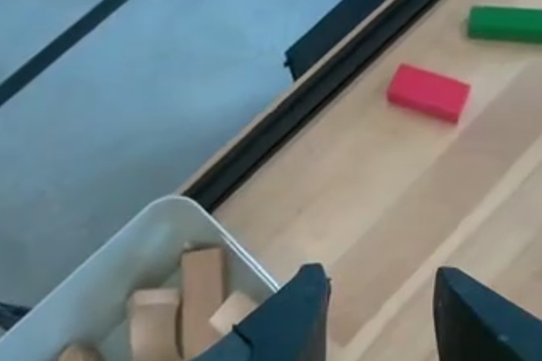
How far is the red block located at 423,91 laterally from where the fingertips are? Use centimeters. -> Right: 5.9 cm
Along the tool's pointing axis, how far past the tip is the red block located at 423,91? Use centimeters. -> Roughly 32.4 cm
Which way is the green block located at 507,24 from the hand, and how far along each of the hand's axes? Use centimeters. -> Right: 13.1 cm / up: 4.7 cm / forward: 35.7 cm
